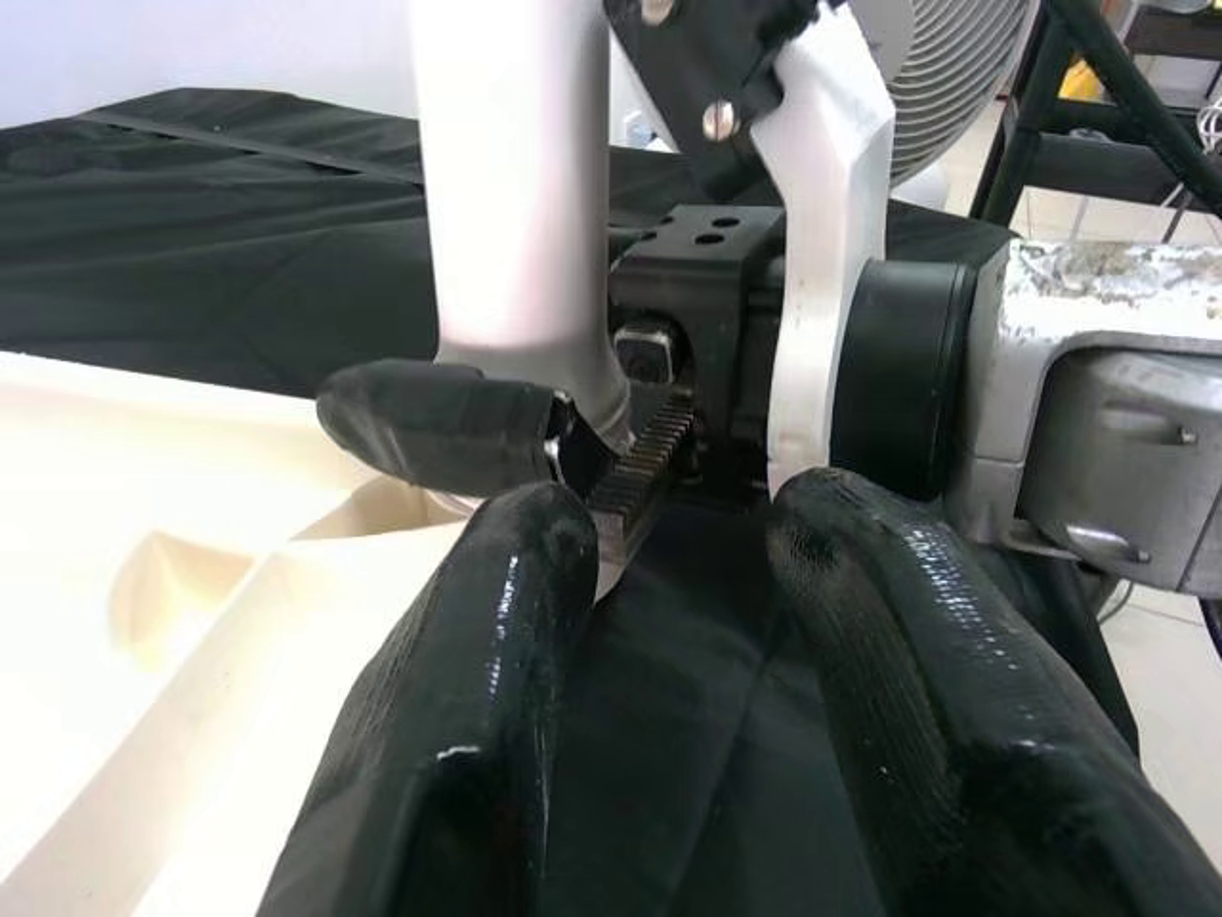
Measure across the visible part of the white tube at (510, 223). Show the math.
Actual span ~ 3.7 cm
Opposite edges: (430, 228), (603, 218)
Apparent span = sqrt((603 - 430)**2 + (228 - 218)**2) = 173 px
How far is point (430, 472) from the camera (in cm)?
14.6
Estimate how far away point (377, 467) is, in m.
0.15
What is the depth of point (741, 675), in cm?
20.1
